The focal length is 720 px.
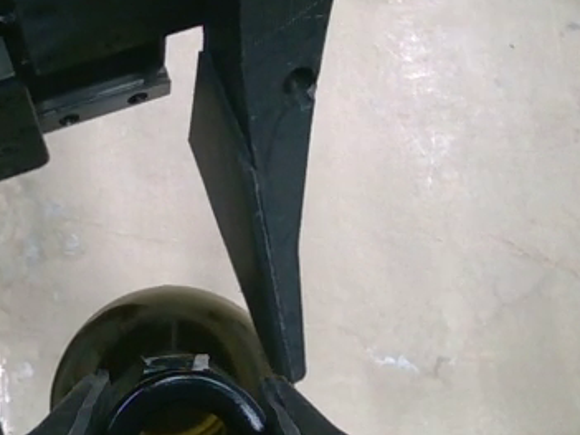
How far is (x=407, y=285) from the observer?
423 millimetres

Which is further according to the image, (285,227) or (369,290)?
(369,290)

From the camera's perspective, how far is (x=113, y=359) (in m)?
0.18

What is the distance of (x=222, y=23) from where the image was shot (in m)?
0.14

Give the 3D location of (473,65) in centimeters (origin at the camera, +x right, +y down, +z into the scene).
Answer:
(11.1, -9.4, 45.7)

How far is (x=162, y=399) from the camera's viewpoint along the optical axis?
0.11 meters

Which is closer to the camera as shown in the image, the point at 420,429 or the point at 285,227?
the point at 285,227

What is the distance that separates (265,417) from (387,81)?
1.178ft

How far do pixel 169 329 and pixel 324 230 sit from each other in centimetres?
24.0

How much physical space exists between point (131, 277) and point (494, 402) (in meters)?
0.21

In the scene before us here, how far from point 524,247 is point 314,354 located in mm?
137

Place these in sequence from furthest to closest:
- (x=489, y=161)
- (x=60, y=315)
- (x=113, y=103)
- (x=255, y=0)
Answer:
1. (x=489, y=161)
2. (x=60, y=315)
3. (x=113, y=103)
4. (x=255, y=0)

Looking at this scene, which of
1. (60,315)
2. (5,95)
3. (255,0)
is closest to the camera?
(255,0)

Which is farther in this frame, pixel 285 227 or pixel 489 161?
pixel 489 161

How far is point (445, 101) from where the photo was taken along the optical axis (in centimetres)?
45.0

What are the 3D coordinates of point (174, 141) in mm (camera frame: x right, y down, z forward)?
(-71, -46, 428)

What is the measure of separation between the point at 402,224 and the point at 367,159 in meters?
0.04

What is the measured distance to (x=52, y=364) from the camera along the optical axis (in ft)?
1.29

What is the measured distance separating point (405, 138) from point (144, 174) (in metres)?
0.16

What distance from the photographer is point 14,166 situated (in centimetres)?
18.3

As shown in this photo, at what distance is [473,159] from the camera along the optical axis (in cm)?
44.3

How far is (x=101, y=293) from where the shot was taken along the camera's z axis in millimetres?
404

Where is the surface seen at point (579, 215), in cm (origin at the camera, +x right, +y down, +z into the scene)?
(16.6, -0.1, 44.2)
